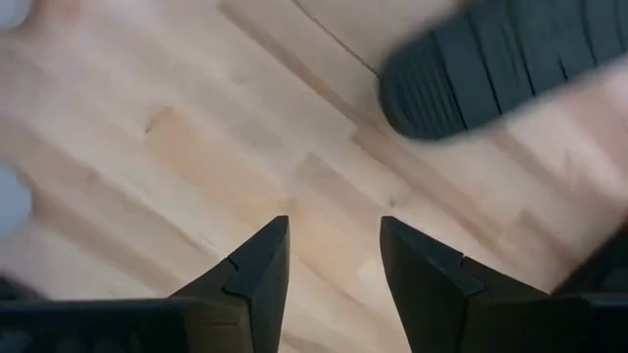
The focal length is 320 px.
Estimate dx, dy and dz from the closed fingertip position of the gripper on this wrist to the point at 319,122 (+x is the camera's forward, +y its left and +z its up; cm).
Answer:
(17.6, 0.5, 6.8)

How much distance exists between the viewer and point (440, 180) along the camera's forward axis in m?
0.304

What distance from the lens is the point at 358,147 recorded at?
292 millimetres

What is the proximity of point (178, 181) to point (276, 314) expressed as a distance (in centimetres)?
23.8

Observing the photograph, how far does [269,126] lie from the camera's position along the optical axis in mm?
283

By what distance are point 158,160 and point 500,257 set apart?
34.8 centimetres

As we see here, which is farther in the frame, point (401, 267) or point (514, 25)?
point (514, 25)

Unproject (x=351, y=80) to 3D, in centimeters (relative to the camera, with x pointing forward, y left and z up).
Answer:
(27.9, -3.4, 8.4)

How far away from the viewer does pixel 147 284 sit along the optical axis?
0.308 meters

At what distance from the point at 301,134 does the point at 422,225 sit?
0.147 m

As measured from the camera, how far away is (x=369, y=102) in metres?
0.284

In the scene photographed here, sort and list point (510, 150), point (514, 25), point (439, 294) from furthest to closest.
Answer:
point (510, 150), point (514, 25), point (439, 294)

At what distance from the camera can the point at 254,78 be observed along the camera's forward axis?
0.273m

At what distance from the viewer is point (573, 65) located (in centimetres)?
27.9

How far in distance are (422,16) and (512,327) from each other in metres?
0.281

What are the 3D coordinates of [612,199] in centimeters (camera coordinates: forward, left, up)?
(31.9, -30.3, -2.2)

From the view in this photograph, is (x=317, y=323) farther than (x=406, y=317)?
Yes

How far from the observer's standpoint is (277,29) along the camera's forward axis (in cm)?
26.6

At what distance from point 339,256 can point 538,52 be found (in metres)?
0.256

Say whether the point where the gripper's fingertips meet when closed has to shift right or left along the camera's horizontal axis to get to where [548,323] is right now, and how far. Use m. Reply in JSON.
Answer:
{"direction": "right", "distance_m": 0.021}

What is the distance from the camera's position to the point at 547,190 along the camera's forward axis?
31.3 centimetres

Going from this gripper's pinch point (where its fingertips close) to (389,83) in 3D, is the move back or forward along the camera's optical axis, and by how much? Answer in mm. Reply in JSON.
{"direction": "forward", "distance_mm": 156}

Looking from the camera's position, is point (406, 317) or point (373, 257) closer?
point (406, 317)

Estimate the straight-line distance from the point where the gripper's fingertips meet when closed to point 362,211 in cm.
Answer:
20.0

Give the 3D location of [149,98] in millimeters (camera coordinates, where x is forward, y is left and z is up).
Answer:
(271, 140, 68)

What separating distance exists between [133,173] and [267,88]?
0.141 metres

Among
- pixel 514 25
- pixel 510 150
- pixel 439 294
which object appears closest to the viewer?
pixel 439 294
